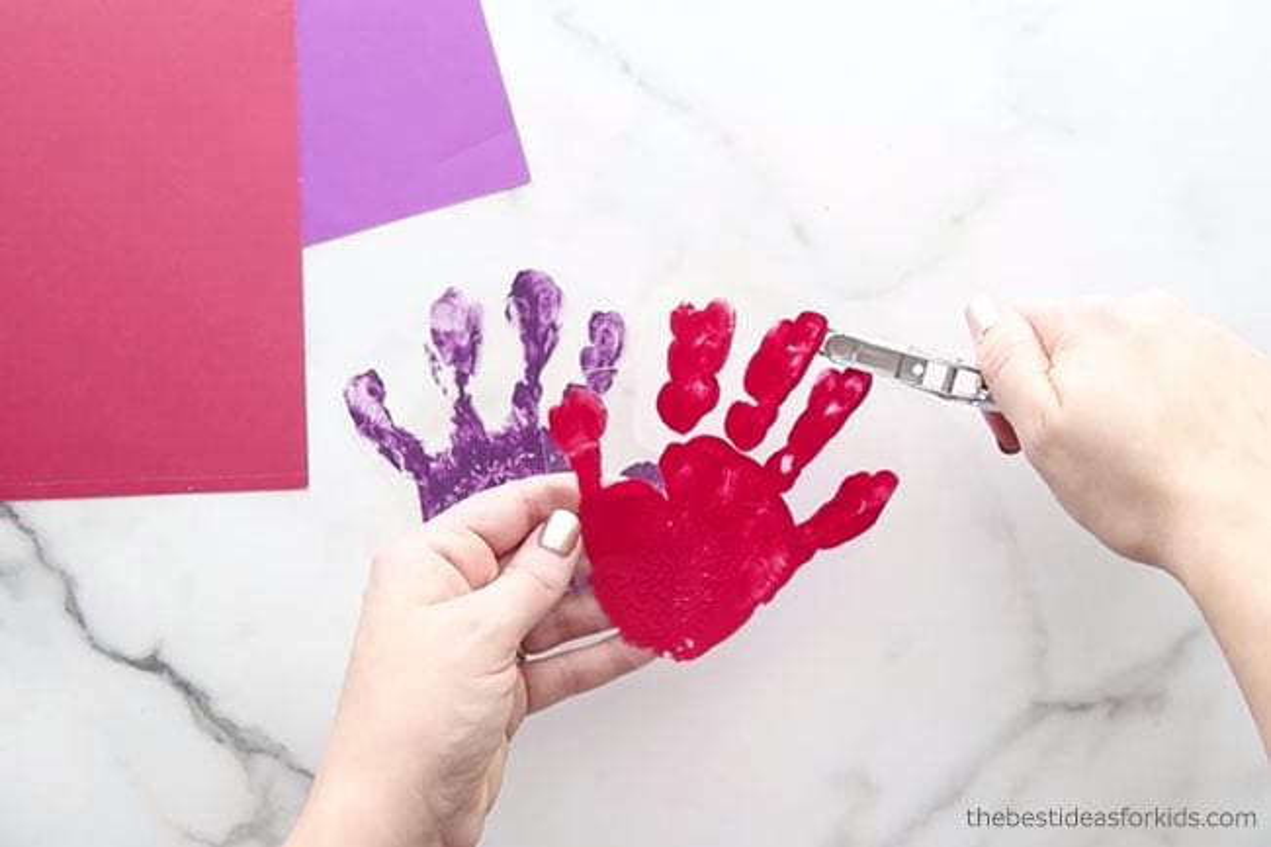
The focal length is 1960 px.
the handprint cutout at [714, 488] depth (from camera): 65.6 cm
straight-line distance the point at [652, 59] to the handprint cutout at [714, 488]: 16.4 cm
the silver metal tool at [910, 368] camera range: 64.0 cm
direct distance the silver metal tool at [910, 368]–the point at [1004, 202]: 9.7 cm
